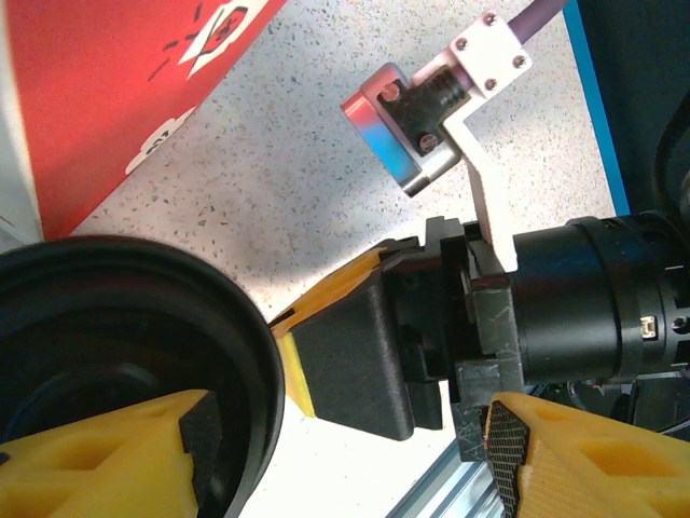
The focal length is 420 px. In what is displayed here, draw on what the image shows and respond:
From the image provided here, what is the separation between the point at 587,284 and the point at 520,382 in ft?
0.136

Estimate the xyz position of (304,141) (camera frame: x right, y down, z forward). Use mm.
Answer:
(-26, -74, 267)

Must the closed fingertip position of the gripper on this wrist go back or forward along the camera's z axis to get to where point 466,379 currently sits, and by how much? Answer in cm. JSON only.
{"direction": "forward", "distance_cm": 2.6}

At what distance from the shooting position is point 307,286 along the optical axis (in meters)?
0.262

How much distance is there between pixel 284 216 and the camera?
0.838 ft

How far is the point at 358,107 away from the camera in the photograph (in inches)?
5.25

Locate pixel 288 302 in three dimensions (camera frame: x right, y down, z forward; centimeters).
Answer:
(-3.4, 2.7, 25.4)

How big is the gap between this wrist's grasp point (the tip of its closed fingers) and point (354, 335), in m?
0.050

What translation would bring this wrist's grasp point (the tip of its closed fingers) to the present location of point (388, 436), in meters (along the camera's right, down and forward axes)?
(0.014, 0.029, 0.056)

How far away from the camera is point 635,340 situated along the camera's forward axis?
12.8 cm

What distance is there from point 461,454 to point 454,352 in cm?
3.8

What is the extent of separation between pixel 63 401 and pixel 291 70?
232 millimetres

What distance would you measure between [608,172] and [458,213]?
321 millimetres

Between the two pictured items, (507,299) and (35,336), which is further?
(507,299)

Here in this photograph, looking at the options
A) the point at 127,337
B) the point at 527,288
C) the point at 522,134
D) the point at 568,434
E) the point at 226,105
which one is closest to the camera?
the point at 568,434

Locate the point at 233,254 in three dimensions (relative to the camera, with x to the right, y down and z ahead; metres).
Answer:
(-0.063, -0.002, 0.236)

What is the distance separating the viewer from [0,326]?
7.7 centimetres

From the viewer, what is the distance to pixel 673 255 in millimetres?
129

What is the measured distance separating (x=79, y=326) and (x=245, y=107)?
0.188 metres

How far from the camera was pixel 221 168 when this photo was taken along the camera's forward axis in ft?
0.769

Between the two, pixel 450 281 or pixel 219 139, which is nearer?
pixel 450 281

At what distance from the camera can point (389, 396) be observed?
145 millimetres

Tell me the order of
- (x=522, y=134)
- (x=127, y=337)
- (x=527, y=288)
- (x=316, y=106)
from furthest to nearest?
1. (x=522, y=134)
2. (x=316, y=106)
3. (x=527, y=288)
4. (x=127, y=337)

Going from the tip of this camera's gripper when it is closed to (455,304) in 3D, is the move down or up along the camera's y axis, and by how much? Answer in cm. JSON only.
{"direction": "up", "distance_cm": 1.9}

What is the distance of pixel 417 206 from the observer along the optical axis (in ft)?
1.056

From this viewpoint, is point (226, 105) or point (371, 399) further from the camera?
point (226, 105)
